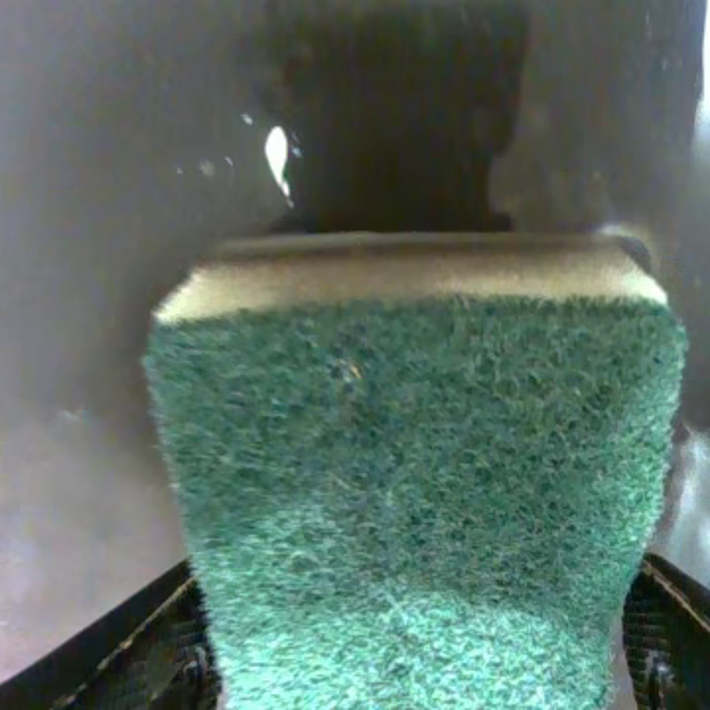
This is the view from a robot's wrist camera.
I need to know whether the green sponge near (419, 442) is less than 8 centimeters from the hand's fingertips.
yes

